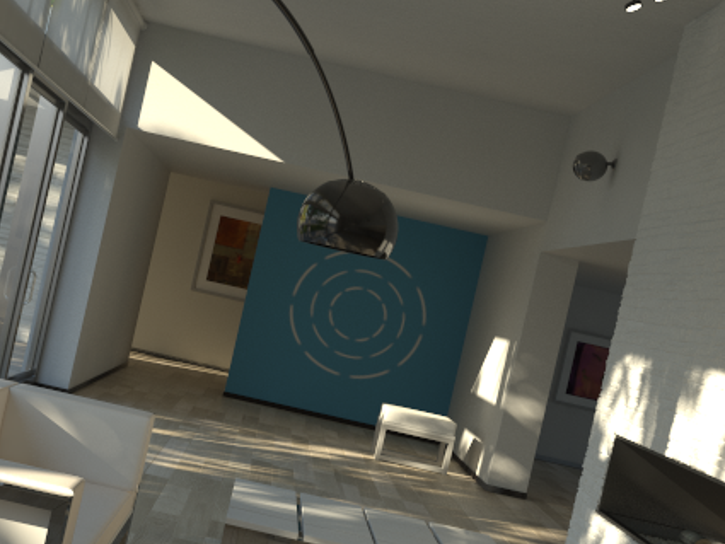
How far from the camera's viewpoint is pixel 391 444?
1437 cm

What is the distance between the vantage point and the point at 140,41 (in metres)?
12.0

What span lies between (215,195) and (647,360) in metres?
12.5

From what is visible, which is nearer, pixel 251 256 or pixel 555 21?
pixel 555 21

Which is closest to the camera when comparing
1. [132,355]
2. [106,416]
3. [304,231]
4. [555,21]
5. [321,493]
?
[304,231]

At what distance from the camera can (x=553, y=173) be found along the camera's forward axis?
39.9 ft

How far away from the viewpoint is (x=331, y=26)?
34.3ft

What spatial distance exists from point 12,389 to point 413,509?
4.84 meters

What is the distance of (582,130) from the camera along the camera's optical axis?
11.5 metres

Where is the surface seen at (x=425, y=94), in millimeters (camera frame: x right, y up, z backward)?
(494, 1406, -12104)

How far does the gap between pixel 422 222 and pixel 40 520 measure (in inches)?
478

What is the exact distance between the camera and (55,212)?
37.1ft

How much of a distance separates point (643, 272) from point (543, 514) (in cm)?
405

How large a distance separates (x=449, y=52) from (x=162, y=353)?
31.6 feet

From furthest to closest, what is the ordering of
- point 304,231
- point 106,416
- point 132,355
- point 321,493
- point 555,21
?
point 132,355, point 321,493, point 555,21, point 106,416, point 304,231

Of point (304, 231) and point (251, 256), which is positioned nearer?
point (304, 231)

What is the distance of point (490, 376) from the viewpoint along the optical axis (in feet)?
43.4

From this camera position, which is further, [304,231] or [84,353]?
[84,353]

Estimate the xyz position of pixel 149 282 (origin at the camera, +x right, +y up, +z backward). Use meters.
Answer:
(-2.73, -0.13, -19.20)

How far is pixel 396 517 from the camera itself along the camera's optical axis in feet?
23.0

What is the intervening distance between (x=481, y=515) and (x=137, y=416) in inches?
208

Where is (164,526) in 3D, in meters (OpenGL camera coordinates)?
(-0.94, -1.21, -7.11)

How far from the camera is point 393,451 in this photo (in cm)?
1318
